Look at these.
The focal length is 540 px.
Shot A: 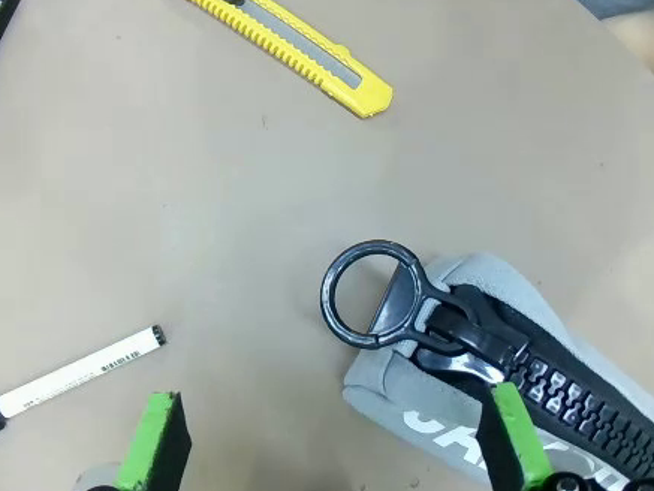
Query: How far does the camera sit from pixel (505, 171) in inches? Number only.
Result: 11.1
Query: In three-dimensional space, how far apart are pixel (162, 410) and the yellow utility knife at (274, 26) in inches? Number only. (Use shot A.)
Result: 8.5
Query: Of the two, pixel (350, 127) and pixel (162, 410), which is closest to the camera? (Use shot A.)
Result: pixel (162, 410)
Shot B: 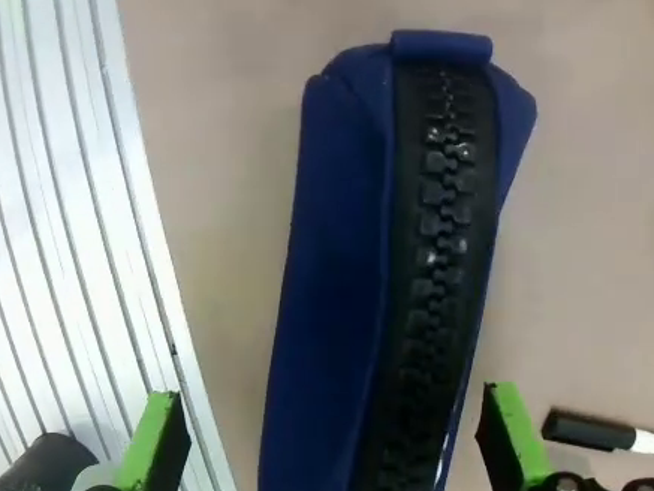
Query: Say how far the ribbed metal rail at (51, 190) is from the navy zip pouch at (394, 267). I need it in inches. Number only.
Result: 12.9
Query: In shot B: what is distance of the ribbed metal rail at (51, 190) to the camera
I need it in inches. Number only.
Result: 14.7
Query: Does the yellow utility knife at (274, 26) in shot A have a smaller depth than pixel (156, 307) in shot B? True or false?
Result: true
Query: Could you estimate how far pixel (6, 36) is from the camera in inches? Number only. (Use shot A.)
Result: 9.7
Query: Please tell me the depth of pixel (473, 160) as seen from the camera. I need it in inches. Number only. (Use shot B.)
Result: 5.6
